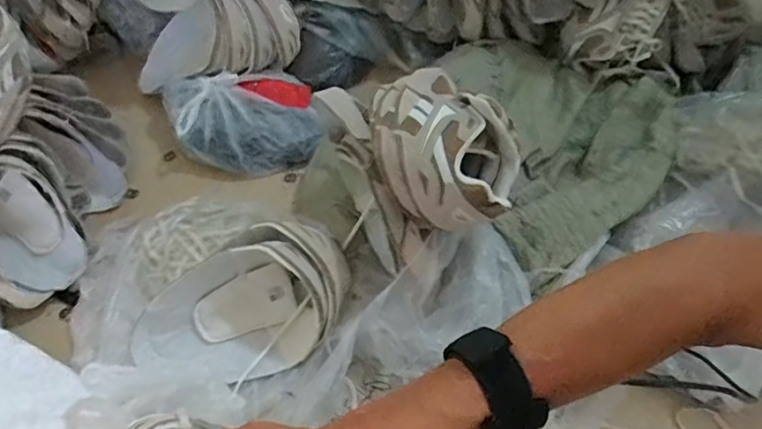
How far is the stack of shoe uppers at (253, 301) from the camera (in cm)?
70.5
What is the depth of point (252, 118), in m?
0.909
